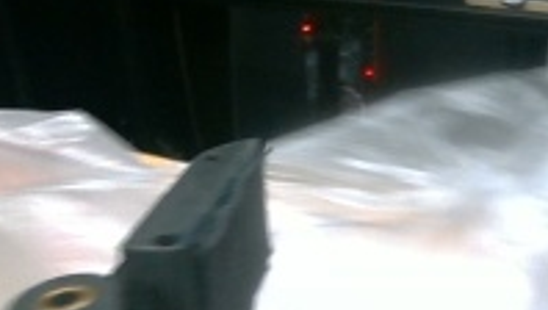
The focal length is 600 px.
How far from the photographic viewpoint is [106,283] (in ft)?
0.25

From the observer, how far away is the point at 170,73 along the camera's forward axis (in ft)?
5.38

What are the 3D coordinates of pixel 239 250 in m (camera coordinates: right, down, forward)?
(-0.005, 0.014, 0.090)

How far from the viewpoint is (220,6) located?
1511 mm

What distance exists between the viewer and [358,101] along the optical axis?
6.843 feet

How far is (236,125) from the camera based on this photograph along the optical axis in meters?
1.64

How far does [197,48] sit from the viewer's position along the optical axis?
1.60 metres

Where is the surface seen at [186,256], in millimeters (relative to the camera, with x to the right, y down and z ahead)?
(-10, 12, 75)

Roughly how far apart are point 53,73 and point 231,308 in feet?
5.61

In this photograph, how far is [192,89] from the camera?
65.32 inches

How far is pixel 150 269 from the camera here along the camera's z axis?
0.08 m

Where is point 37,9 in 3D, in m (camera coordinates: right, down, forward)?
(-0.569, -0.357, 1.613)

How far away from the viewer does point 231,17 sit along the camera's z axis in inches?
59.79
